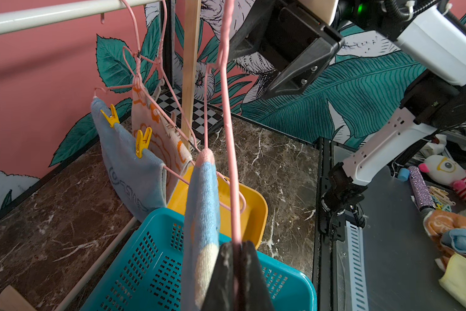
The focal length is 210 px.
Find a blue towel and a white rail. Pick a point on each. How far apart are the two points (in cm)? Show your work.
Blue towel: at (136, 175), depth ≈ 41.3 cm
White rail: at (6, 19), depth ≈ 17.0 cm
Offset in the image plane ≈ 16.6 cm
Depth offset = 41.3 - 17.0 = 24.3 cm
Straight-line distance = sqrt(offset in the image plane^2 + depth offset^2) = sqrt(16.6^2 + 24.3^2) = 29.4 cm
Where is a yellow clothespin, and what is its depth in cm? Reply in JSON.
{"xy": [113, 120], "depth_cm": 41.0}
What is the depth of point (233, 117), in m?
0.888
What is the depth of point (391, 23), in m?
0.270
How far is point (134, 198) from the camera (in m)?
0.459
